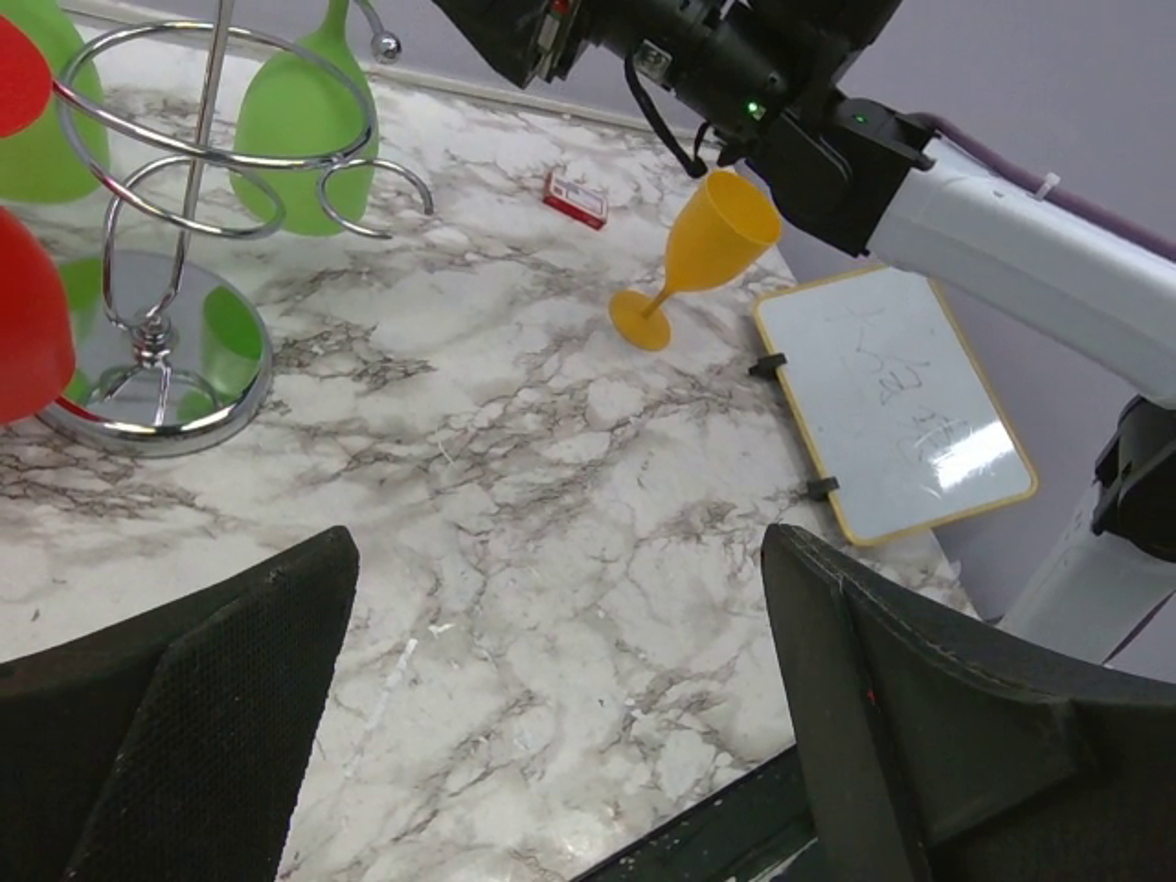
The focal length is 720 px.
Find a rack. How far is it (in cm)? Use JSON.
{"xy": [173, 375], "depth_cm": 44.4}
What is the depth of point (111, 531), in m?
0.41
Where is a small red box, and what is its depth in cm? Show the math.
Pixel: (570, 197)
Opposite edges: (546, 185), (607, 215)
Size in pixels = √((607 - 546)² + (215 - 185)²) = 68 px
Actual size ≈ 7.1 cm
Depth = focal length · actual size / size in pixels = 720 · 7.1 / 68 = 75.2 cm
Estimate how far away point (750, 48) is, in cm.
33.8
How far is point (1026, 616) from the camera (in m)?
0.46
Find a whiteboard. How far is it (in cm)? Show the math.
Pixel: (895, 408)
Opposite edges: (842, 276), (947, 523)
Size in pixels = √((947 - 842)² + (523 - 276)²) = 268 px
Actual size ≈ 29.6 cm
Depth = focal length · actual size / size in pixels = 720 · 29.6 / 268 = 79.5 cm
